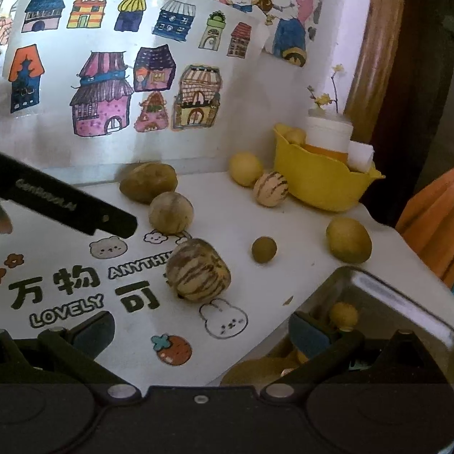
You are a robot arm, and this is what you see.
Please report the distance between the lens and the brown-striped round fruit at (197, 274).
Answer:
around 20.3 centimeters
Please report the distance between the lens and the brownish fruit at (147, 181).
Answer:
around 31.6 centimeters
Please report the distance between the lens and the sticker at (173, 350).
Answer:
around 18.9 centimeters
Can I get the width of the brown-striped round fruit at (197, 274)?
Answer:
around 4.6 centimeters
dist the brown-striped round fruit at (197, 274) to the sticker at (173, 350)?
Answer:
around 6.1 centimeters
